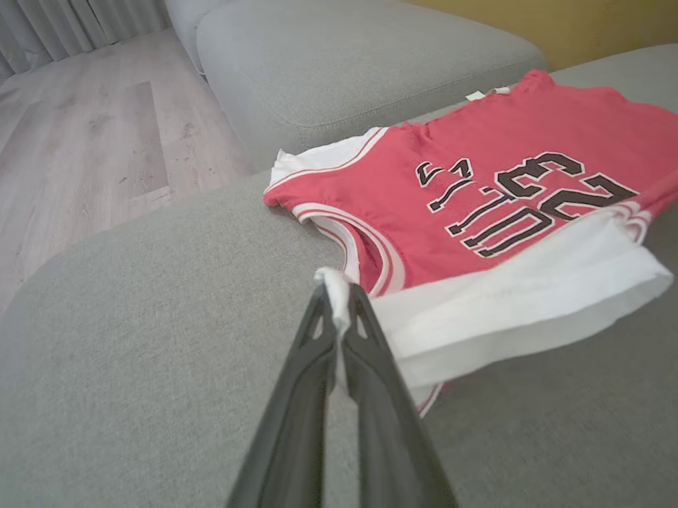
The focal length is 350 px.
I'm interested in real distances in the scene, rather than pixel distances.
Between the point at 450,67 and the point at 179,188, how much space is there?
33.13 inches

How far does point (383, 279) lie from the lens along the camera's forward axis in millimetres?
230

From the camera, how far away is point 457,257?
24.3 centimetres

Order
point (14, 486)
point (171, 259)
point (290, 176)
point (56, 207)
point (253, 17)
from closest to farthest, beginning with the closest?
point (14, 486), point (171, 259), point (290, 176), point (253, 17), point (56, 207)

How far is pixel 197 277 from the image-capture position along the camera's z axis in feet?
0.925

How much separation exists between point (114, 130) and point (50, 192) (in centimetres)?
44.0

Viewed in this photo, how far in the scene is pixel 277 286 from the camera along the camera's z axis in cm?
25.9

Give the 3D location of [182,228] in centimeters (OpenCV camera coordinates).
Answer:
(-15.4, -2.5, 34.1)

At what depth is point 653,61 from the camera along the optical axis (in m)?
0.481

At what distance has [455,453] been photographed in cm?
17.4

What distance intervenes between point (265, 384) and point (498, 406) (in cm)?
13.5

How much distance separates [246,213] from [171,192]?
84.8 cm

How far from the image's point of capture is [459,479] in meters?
0.162

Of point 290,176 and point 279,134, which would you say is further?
point 279,134

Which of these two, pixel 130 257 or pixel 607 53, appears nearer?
pixel 130 257

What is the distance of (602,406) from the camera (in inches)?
7.06

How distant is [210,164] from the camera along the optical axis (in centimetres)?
116.0

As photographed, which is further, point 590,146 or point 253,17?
point 253,17

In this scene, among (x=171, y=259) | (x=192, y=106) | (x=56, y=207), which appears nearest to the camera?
(x=171, y=259)

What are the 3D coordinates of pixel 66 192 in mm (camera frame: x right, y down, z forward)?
(-928, -211, 1159)

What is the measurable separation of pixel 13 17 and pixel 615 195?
3.691m

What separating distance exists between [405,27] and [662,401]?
2.569 ft

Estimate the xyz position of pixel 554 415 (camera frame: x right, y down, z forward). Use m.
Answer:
(0.117, 0.088, 0.179)
